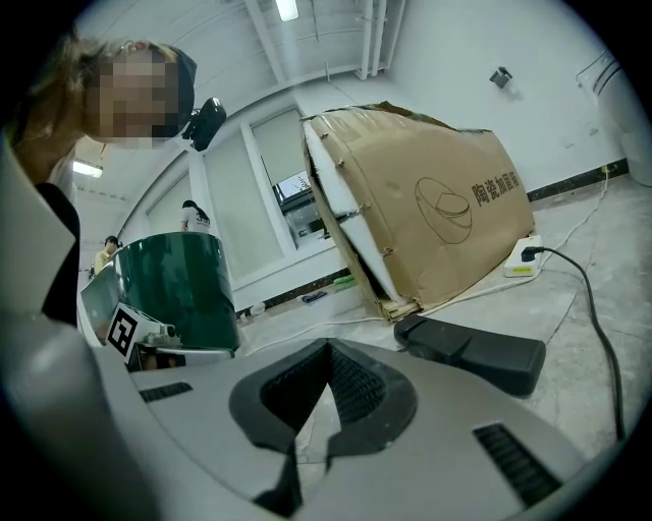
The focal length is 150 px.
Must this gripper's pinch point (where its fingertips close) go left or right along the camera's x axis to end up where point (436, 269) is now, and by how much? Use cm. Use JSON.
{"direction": "right", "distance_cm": 27.6}

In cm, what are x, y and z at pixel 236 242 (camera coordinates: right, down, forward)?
(-112.7, -22.4, 175.1)

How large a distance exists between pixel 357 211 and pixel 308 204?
1609 mm

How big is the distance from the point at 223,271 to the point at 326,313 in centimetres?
51.3

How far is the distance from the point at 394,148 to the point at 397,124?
0.12 m

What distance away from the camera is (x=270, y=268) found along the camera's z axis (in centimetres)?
158.8

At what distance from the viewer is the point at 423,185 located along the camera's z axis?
33.2 centimetres

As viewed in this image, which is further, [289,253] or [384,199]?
[289,253]

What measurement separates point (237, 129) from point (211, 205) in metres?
1.25

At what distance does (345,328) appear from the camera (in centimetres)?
45.4

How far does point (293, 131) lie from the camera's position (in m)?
1.73

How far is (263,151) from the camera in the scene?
176.2cm

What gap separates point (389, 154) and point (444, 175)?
0.540 feet

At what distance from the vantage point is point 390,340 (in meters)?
0.30

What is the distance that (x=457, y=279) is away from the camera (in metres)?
0.32

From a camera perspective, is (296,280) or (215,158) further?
(215,158)

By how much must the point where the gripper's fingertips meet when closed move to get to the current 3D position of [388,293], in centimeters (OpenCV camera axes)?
(16.3, 3.1, 26.3)

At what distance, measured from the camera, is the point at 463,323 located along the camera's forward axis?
0.753ft

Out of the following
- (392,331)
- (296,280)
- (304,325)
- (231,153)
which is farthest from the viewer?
(231,153)

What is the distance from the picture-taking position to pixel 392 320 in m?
0.35

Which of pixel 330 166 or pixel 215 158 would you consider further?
pixel 215 158

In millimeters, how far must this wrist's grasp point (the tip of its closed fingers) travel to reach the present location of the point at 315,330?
484

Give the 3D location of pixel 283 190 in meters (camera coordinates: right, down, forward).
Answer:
(-0.549, -0.884, 1.803)

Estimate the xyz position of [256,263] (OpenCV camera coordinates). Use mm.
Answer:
(-843, 29, 1729)

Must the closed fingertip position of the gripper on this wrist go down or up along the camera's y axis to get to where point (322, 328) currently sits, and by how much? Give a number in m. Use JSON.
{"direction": "down", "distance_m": 0.195}

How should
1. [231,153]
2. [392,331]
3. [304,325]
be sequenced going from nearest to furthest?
1. [392,331]
2. [304,325]
3. [231,153]

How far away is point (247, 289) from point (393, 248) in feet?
5.56
